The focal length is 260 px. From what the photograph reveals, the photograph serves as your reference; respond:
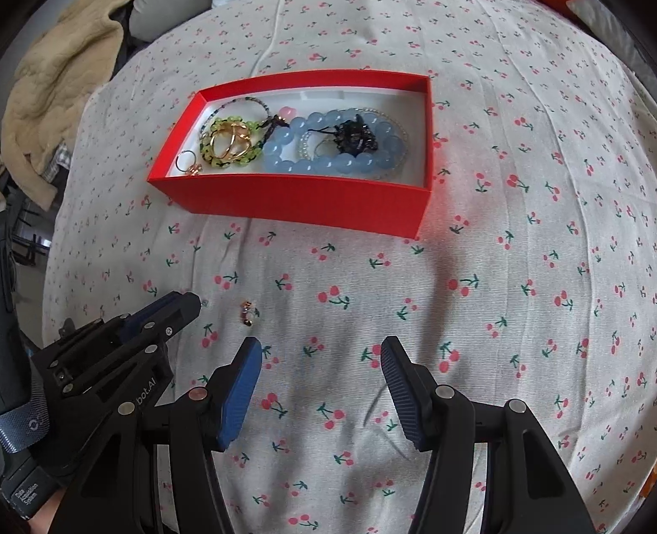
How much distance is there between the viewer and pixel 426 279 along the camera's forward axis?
0.479ft

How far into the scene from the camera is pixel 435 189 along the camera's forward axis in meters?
0.157

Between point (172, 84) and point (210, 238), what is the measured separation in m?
0.297

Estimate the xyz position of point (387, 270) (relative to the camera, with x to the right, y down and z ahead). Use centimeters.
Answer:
(3.5, 0.2, 15.1)

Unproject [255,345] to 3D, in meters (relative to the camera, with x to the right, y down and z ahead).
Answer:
(-0.032, 0.035, 0.108)

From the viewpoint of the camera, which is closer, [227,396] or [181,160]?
[227,396]

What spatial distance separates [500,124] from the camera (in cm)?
15.6

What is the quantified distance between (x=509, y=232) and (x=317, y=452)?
179 mm

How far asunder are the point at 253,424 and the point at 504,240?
196 millimetres

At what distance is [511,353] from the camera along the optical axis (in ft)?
0.394

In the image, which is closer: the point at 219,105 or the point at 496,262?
the point at 496,262

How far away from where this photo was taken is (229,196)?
0.494ft

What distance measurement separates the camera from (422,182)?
0.120m

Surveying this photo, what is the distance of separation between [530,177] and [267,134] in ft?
0.619

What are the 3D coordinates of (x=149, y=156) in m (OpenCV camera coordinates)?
(-0.204, -0.128, 0.225)

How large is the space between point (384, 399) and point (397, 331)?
0.039 meters

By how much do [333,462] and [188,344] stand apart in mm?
128

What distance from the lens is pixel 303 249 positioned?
0.165m

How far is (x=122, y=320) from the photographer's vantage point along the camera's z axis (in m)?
0.122

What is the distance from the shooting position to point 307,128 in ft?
0.474

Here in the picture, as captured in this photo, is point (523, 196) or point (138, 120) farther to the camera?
point (138, 120)

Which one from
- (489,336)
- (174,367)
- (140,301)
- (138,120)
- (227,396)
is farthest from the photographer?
(138,120)

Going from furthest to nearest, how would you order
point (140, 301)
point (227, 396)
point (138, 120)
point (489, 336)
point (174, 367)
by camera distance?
point (138, 120), point (140, 301), point (174, 367), point (489, 336), point (227, 396)
